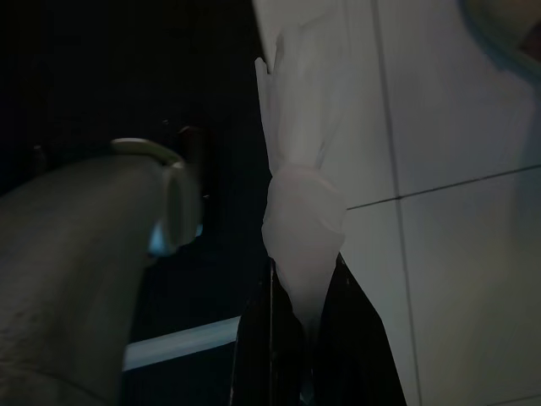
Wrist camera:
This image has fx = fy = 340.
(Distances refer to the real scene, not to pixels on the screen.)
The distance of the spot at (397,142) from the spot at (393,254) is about 0.232 m.
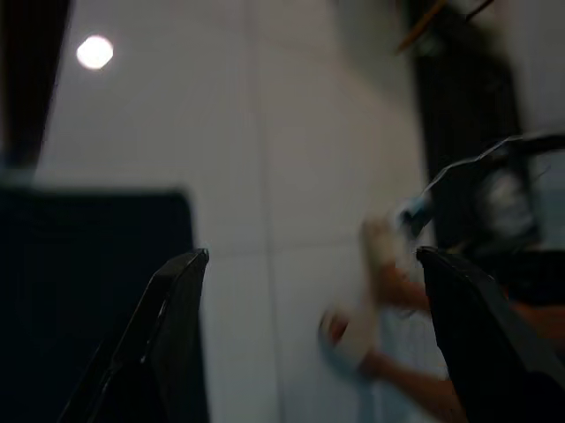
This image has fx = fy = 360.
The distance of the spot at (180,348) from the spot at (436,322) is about 0.069 m.
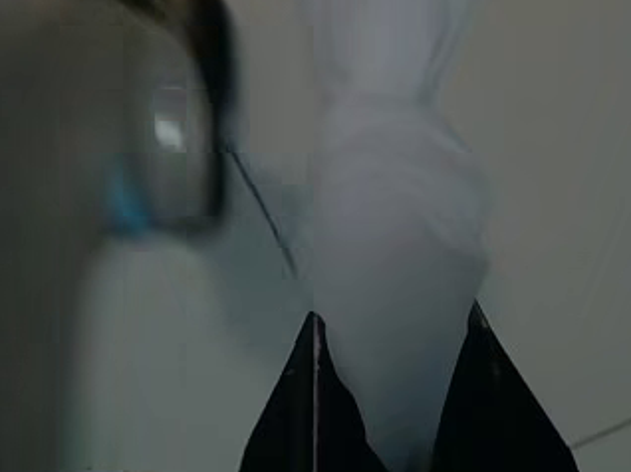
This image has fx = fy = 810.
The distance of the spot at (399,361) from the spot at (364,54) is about 0.044 m.
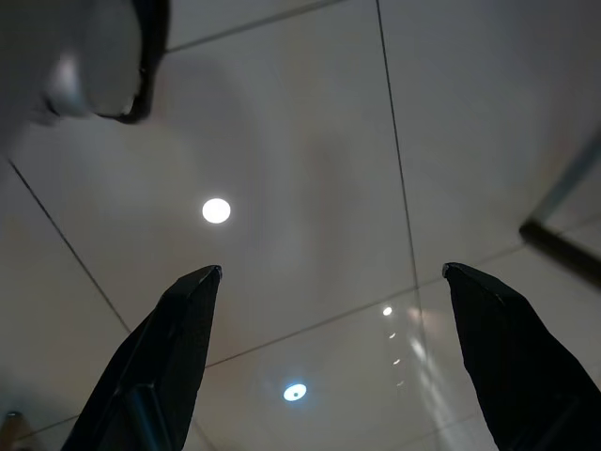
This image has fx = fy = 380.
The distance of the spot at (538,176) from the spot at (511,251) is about 0.196 m.
